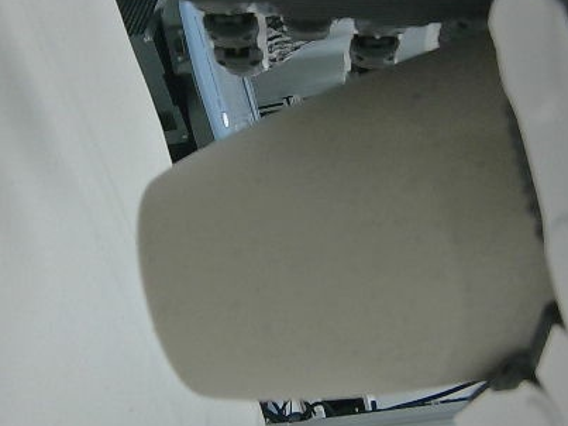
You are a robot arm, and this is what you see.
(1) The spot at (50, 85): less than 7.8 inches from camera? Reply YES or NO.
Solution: NO.
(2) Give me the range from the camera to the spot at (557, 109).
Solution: 7.5 centimeters.
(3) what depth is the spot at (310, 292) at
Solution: 11.2 centimeters.
